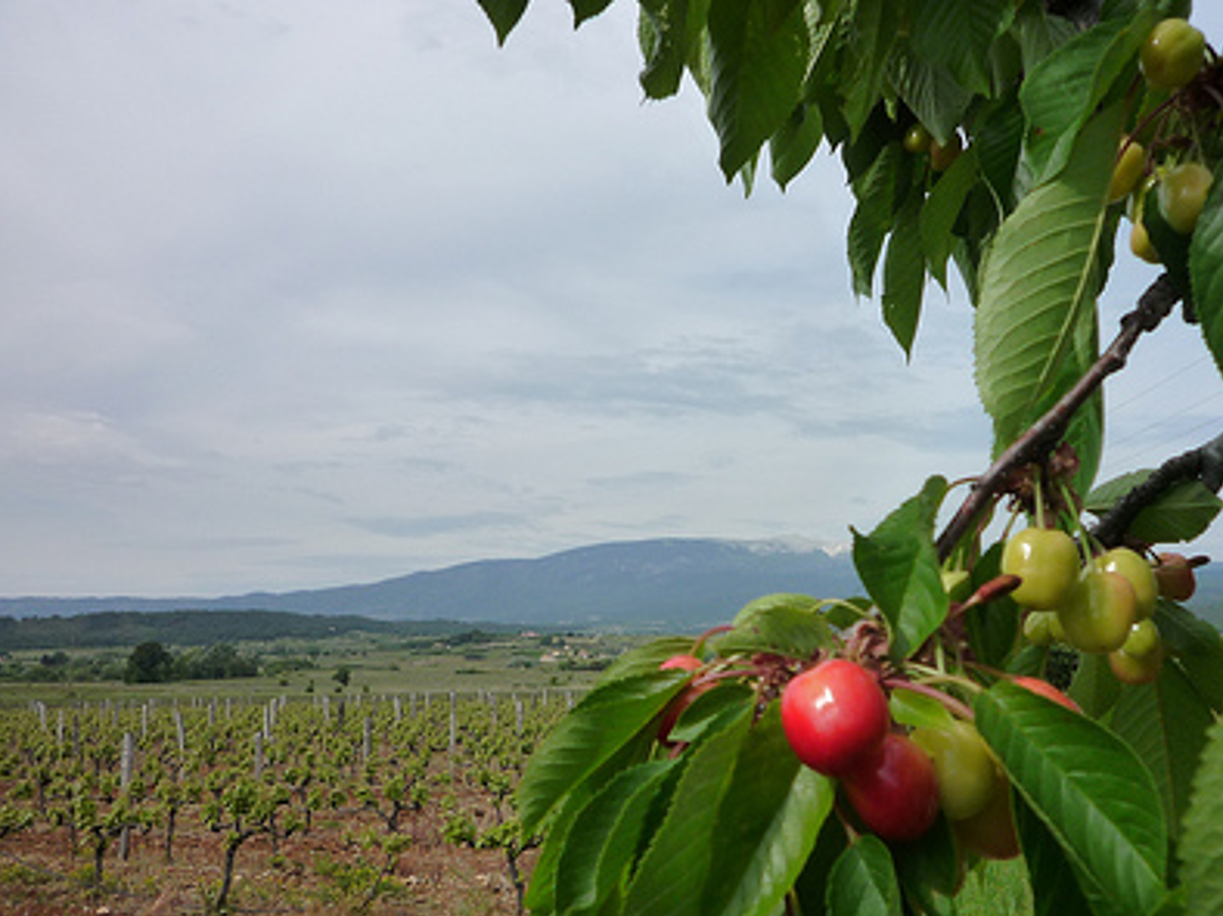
please estimate depth for the cherry tree branch near <1060, 411>
Use cm. Return JSON.
Answer:
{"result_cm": 26.9}
please estimate depth for the green leaf near <1044, 284>
Use cm. Return JSON.
Answer:
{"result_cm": 27.6}
please estimate depth for point <926, 594>
Use cm. Return JSON.
Answer:
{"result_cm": 23.3}
please estimate depth for point <600, 718>
Use cm. Return JSON.
Answer:
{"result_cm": 25.7}
please estimate depth for point <917, 849>
Use cm. Return JSON.
Answer:
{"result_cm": 22.9}
please estimate depth for point <721, 880>
Use cm. Return JSON.
Answer:
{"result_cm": 21.5}
What is the Euclidean distance between the green leaf near <1044, 284> and the cherry tree branch near <1060, 411> (cm)? Return JSON.
Answer:
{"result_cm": 3.0}
